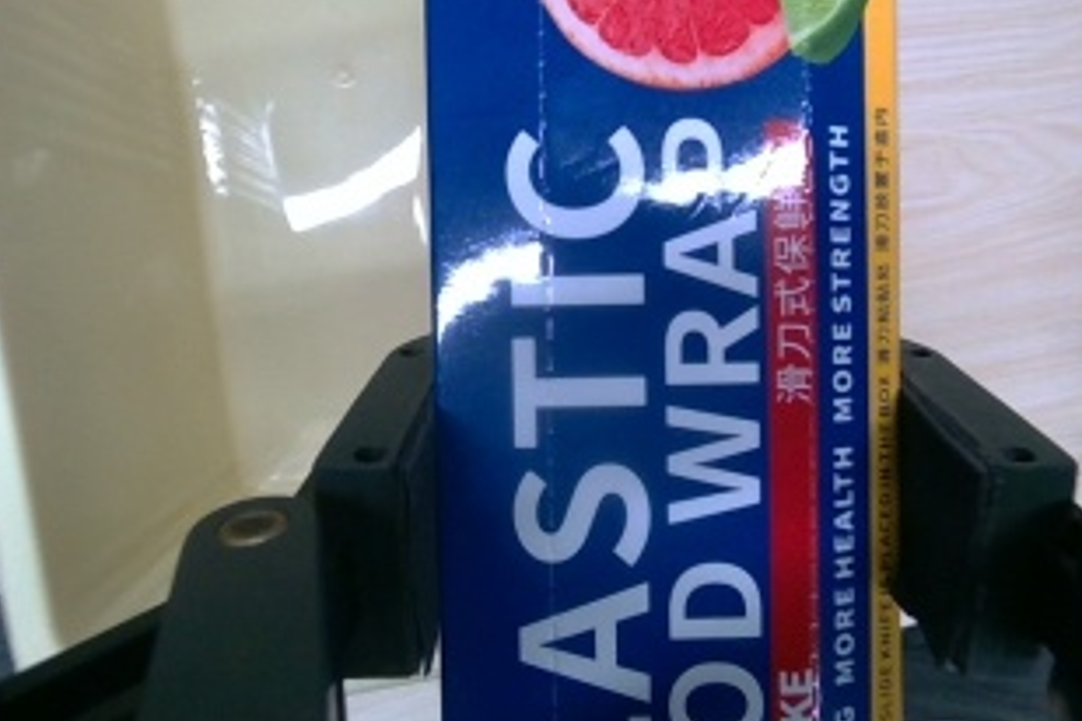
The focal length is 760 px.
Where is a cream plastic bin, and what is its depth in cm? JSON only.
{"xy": [180, 176], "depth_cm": 31.6}
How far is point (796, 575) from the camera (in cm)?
8.3
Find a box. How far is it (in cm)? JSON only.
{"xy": [660, 117], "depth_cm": 8.1}
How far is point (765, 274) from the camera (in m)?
0.082
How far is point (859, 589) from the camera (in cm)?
8.3
